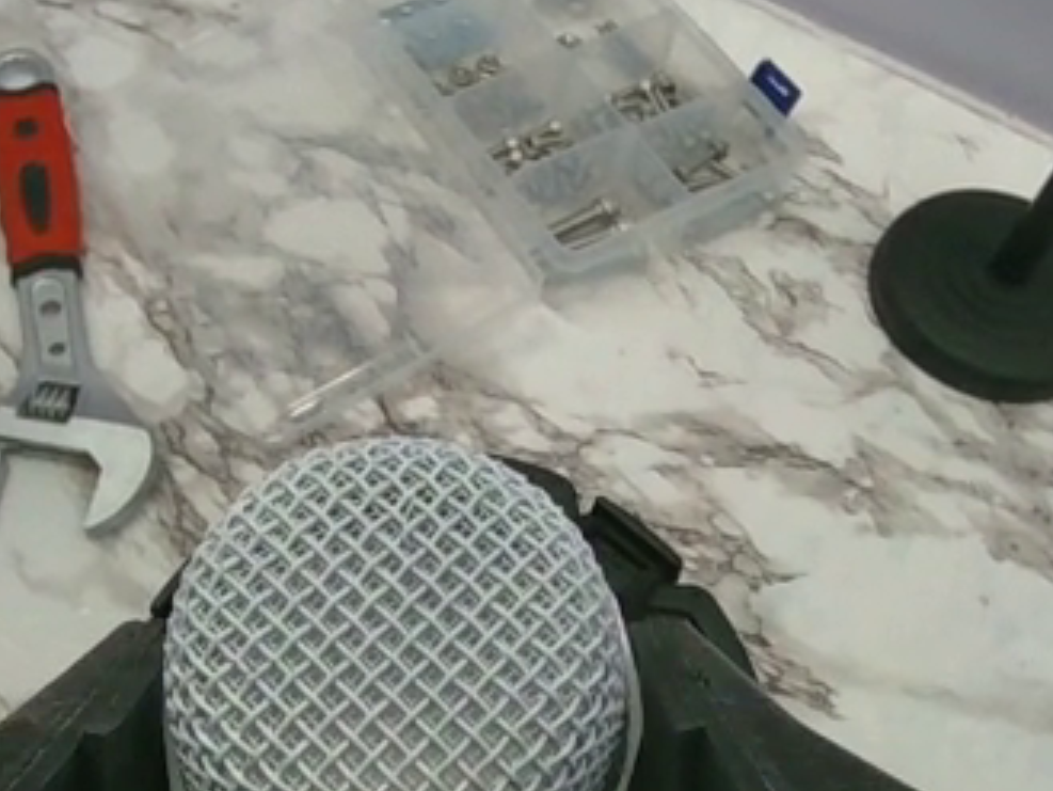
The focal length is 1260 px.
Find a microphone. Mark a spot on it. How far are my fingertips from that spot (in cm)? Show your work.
Where the fingertips would meet: at (411, 653), depth ≈ 14.9 cm
Microphone: at (401, 690), depth ≈ 11.7 cm
Forward = object depth − fingertip depth = 11.7 − 14.9 = -3.2 cm
Right of the fingertips ≈ 0.0 cm
Down from the fingertips ≈ -0.1 cm
Distance = √(forward² + right² + down²) = √((-3.2)² + 0.0² + (-0.1)²) = 3.2 cm
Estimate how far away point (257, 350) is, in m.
0.53
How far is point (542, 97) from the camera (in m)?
0.59
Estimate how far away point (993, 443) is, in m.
0.53
